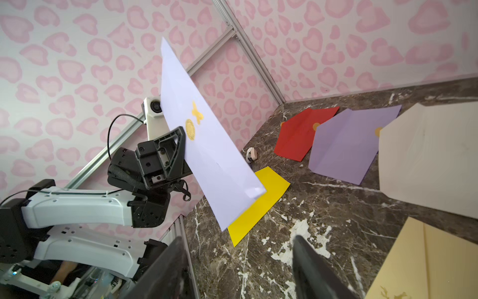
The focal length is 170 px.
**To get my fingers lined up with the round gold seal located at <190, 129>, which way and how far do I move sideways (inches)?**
From here, 2.3 inches left.

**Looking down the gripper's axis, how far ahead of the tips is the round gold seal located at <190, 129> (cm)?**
Something like 13.2 centimetres.

